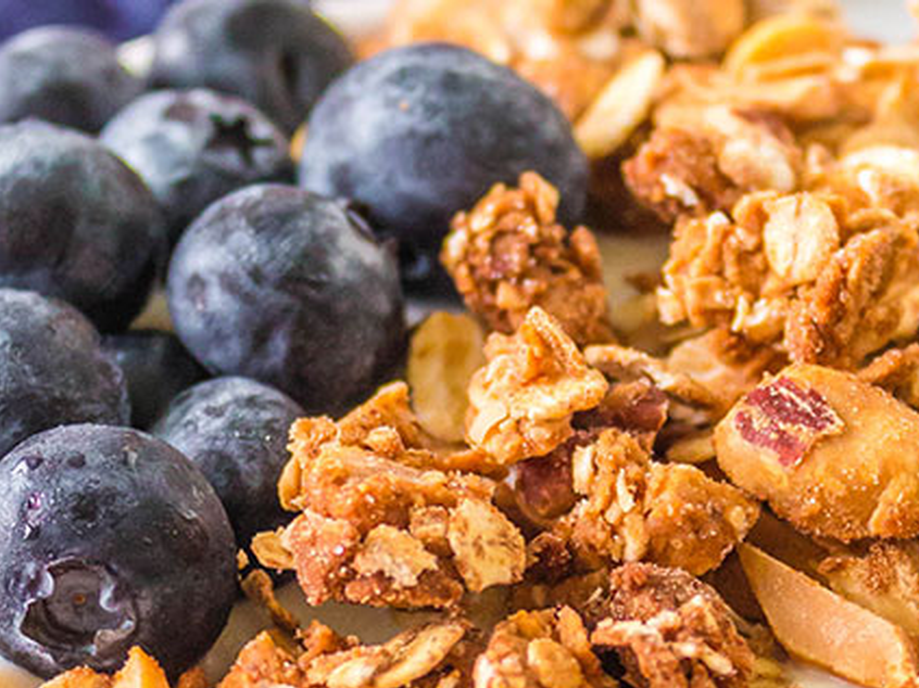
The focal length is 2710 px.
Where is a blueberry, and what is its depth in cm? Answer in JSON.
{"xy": [435, 144], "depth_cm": 18.3}
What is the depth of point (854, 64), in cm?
19.9
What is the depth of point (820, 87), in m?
0.195
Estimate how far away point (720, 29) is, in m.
0.206
